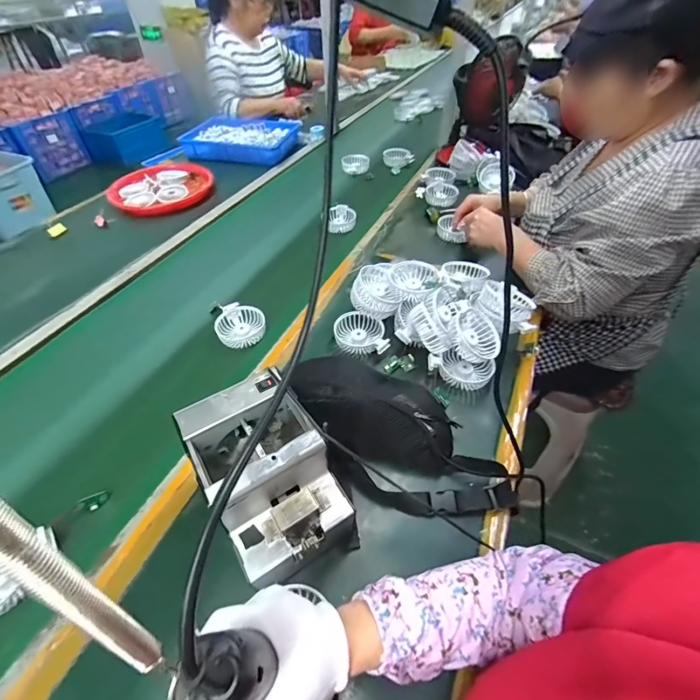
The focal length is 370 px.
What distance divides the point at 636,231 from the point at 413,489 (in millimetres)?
509

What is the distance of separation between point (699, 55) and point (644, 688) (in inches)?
28.25

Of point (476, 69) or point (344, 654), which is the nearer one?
point (344, 654)

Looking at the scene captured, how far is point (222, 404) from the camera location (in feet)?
1.344

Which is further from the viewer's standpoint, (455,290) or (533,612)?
(455,290)

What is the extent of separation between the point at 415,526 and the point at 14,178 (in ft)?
9.246

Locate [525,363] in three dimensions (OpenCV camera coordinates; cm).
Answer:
(30.7, 2.3, 63.8)

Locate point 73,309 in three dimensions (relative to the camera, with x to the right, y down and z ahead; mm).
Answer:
(-559, -81, 739)

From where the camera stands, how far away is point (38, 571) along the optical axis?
0.093 metres

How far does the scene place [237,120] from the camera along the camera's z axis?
1347 millimetres

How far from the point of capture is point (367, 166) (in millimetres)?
1121

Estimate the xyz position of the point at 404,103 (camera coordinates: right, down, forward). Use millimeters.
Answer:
(233, -1046, 1553)

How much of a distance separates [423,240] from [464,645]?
794mm

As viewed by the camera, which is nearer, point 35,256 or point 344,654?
point 344,654

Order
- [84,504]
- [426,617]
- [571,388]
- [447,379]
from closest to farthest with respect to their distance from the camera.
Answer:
[426,617]
[84,504]
[447,379]
[571,388]

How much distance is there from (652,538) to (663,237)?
1123mm

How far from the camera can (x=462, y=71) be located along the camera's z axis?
38.10 inches

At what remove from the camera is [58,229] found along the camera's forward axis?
0.938 meters

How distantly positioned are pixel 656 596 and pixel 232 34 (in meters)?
1.801

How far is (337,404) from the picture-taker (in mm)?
502

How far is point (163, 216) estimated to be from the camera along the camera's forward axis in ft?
3.431

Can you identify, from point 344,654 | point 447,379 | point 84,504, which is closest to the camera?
point 344,654

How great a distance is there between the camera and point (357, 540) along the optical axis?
0.452 m
